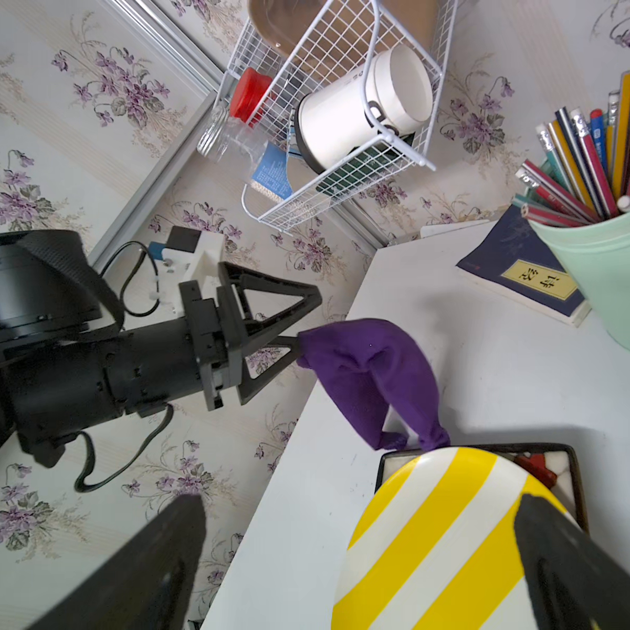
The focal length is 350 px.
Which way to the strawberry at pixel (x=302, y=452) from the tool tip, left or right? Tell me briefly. I don't see any strawberry in this image.
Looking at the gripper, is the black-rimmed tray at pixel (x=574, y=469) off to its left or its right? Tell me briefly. Right, that's it.
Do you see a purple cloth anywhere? Yes
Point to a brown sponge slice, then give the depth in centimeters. I can't tell, because I don't see any brown sponge slice.
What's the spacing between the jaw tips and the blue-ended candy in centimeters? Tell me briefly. This photo doesn't show any blue-ended candy.
